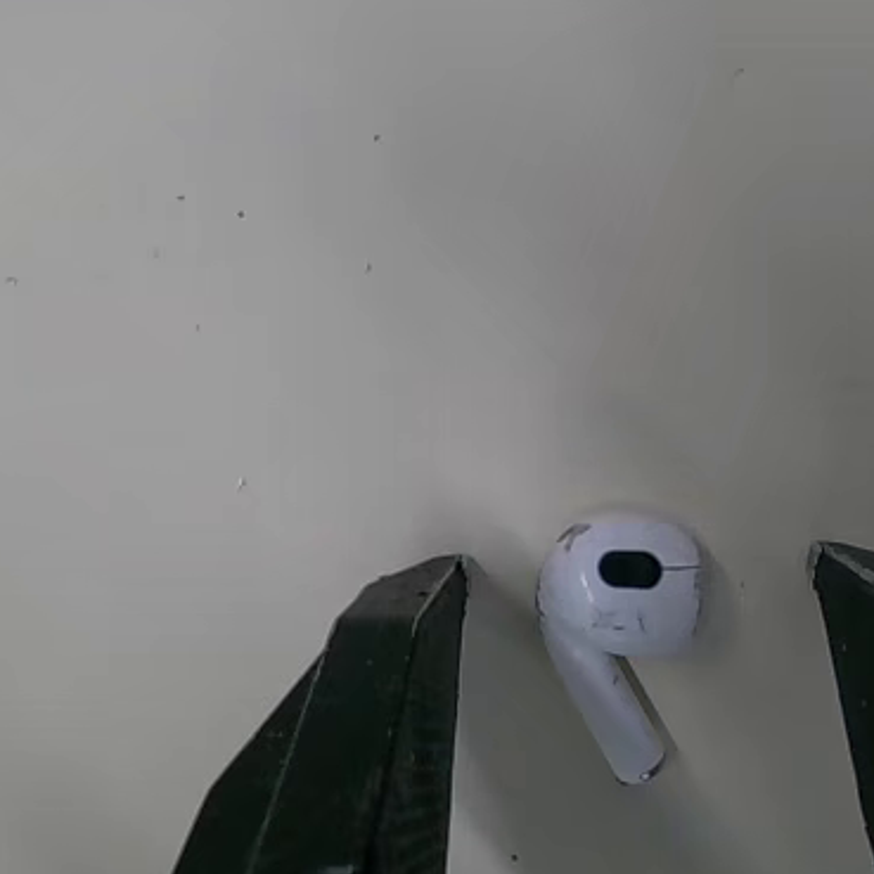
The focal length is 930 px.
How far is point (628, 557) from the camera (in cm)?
9.8
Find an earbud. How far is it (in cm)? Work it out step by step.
Position in the image: (619, 586)
Endpoints: (588, 725), (638, 515)
Apparent span = sqrt((638 - 588)^2 + (725 - 515)^2) = 216 px
Real span ≈ 2.4 cm
Distance = focal length * real span / apparent span = 930 * 2.4 / 216 = 10.3 cm
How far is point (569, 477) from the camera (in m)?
0.104
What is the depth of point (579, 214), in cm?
10.0
